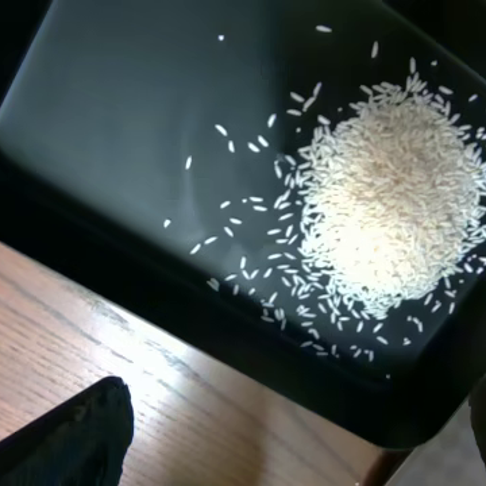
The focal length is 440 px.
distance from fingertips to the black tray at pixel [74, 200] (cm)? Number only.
17.1
